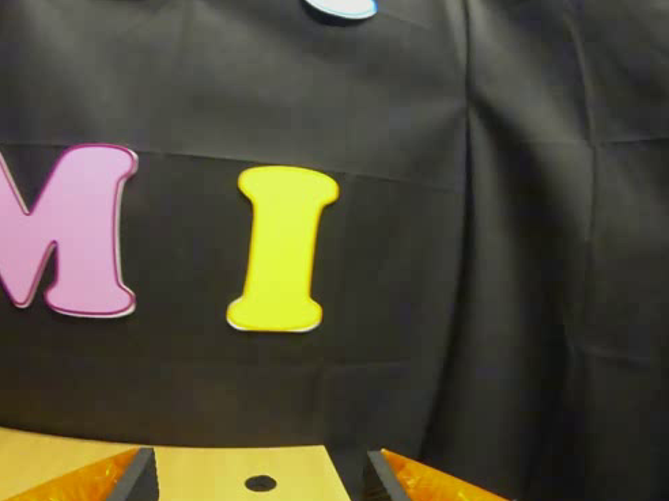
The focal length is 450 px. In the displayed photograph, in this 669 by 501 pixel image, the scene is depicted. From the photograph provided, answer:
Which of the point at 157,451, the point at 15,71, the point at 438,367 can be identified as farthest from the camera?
the point at 438,367

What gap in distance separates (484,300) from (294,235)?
0.385 m

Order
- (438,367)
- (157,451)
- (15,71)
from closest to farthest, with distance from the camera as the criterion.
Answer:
(15,71), (157,451), (438,367)

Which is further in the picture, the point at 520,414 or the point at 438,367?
the point at 438,367

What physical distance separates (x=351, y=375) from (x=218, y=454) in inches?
11.89

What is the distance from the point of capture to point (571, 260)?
649 mm

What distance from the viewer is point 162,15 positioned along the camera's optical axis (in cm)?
60.8

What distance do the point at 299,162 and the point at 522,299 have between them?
48.1 cm

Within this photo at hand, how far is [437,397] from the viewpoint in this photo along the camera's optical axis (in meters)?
0.855

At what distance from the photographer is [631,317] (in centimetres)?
54.3

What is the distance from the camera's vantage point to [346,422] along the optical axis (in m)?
0.792

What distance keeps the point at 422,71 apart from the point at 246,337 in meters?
0.662

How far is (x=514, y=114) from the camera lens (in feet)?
2.432

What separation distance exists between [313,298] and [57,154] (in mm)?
508

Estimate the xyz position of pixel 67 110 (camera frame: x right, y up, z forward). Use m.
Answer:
(-0.417, 0.262, 0.567)

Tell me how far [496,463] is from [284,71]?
35.82 inches

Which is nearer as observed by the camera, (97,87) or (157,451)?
(97,87)

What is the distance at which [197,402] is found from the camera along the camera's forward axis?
69.7 centimetres

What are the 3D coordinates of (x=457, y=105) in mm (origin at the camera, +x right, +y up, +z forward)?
(260, 332, 820)

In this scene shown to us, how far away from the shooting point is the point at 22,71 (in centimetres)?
52.9

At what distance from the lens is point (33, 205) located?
56.0 centimetres

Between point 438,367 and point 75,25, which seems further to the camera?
point 438,367

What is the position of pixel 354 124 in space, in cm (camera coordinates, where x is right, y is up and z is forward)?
(4.1, 25.3, 74.2)
